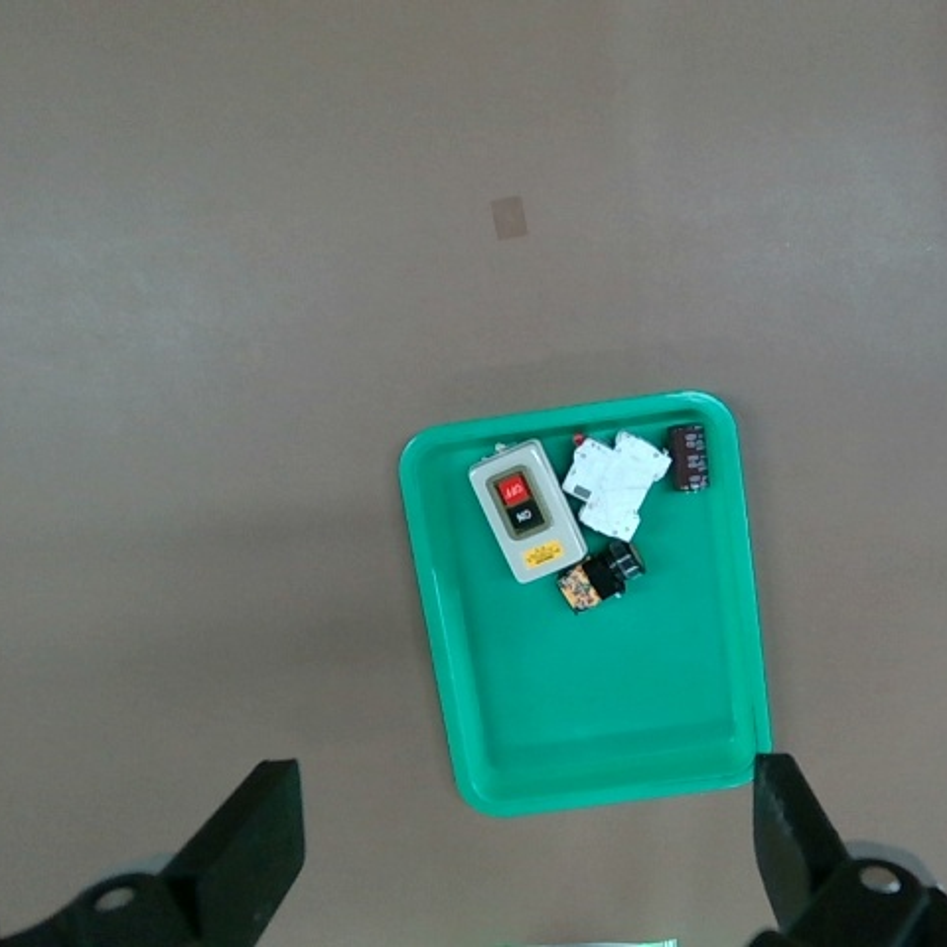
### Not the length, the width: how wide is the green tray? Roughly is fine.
Approximately 263 millimetres

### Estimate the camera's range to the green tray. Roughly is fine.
Approximately 650 millimetres

